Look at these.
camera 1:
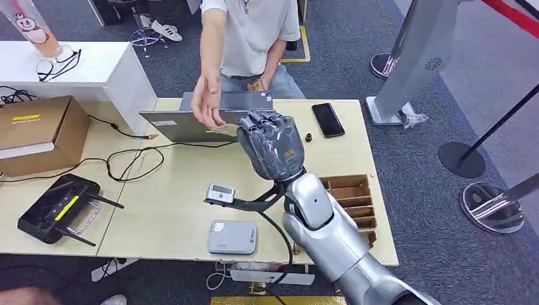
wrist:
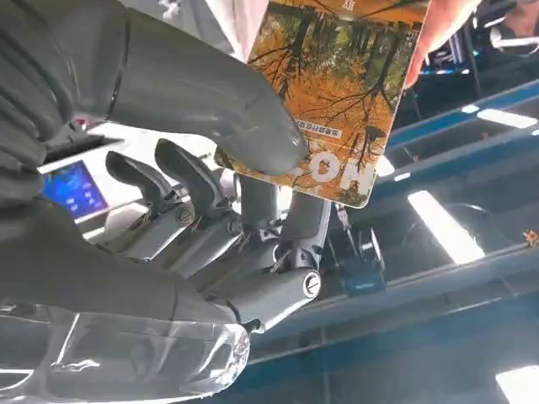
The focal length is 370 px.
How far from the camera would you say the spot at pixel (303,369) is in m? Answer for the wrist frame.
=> Along the camera's viewing axis, the spot at pixel (303,369) is 2.46 metres out.
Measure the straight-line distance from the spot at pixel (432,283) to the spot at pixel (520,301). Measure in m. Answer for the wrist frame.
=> In the real scene, the spot at pixel (432,283) and the spot at pixel (520,301) are separated by 0.50 metres, point to point.
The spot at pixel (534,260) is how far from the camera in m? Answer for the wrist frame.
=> The camera's distance to the spot at pixel (534,260) comes out to 2.15 metres.
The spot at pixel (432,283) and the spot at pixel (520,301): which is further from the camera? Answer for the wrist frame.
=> Of the spot at pixel (432,283) and the spot at pixel (520,301), the one sitting further away is the spot at pixel (432,283).
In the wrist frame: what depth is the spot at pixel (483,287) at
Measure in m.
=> From where the picture was taken, the spot at pixel (483,287) is about 2.29 metres away.
